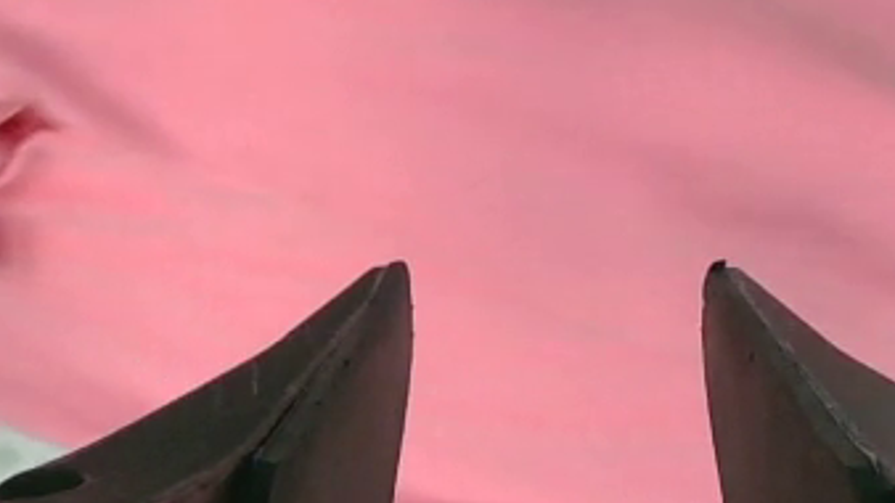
I need to line up with the pink t-shirt at [133, 11]. How far sideways?
Left: 10.1 cm
How much farther forward along the tool axis is the pink t-shirt at [133, 11] than the fingertips?
10.5 cm
